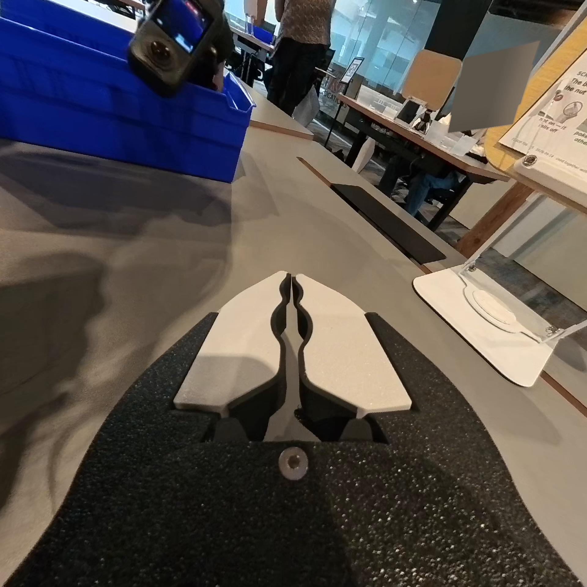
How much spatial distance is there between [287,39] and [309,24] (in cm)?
22.2

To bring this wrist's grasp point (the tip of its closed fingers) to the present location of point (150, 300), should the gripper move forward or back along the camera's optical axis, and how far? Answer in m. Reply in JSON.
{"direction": "forward", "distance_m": 0.044}

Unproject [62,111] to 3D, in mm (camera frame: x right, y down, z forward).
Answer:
(-237, -186, 252)

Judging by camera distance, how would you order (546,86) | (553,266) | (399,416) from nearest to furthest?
(399,416) → (546,86) → (553,266)

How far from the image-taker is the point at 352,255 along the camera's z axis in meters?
0.338

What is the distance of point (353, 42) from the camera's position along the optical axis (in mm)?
4140

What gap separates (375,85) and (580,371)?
5191 mm

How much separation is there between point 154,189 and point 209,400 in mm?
306

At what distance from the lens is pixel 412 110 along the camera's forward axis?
1677 millimetres

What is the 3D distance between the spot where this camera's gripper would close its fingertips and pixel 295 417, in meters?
0.095

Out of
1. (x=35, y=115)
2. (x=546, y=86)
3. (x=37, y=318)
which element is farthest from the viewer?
(x=546, y=86)

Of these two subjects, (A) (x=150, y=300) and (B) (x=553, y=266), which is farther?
(B) (x=553, y=266)

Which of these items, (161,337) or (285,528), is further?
(161,337)

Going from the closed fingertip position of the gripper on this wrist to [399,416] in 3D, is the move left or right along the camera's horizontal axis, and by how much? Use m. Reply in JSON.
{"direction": "right", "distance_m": 0.026}

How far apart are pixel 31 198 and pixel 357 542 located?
323mm

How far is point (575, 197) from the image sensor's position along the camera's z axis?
255 mm

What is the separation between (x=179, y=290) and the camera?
20.2 centimetres

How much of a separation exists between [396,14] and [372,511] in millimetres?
5629

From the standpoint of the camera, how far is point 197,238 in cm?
25.5

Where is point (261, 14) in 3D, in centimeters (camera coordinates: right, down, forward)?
(-37.4, -329.8, 290.9)

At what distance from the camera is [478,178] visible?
1.550 metres

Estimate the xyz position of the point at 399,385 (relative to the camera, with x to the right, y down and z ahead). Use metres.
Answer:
(0.029, 0.025, 0.068)

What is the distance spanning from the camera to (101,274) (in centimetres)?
18.8

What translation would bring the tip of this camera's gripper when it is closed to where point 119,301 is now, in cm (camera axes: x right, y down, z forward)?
(-12.5, 1.6, 3.5)

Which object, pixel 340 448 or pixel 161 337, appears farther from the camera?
pixel 161 337

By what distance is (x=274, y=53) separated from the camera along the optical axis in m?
2.431

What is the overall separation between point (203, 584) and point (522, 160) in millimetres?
412
